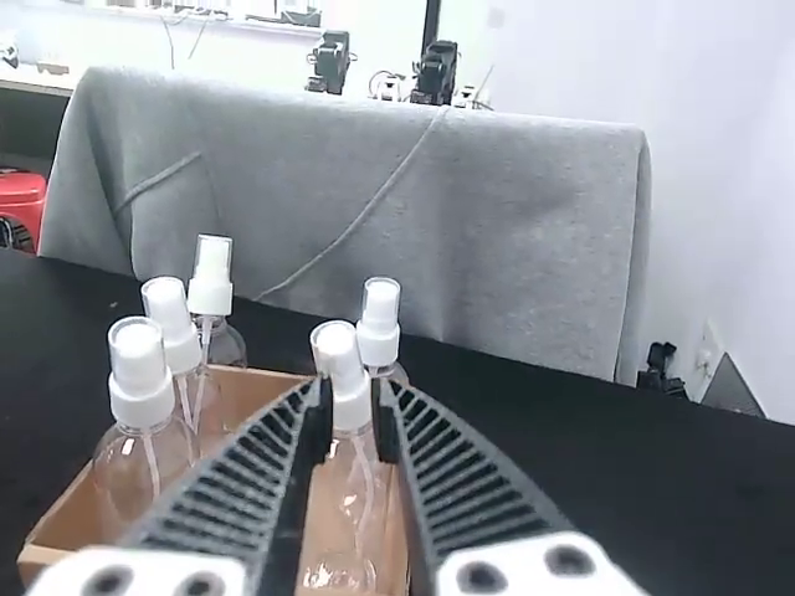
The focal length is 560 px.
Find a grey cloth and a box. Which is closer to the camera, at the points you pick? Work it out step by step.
Grey cloth: at (506, 220), depth: about 50.0 cm
Box: at (67, 528), depth: about 25.7 cm
Compare the depths: 25.7 < 50.0
Closer: box
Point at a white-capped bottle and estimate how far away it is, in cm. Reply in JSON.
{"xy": [208, 415], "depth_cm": 28.6}
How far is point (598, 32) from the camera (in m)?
1.316
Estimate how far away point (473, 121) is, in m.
0.458
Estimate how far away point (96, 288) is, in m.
0.522
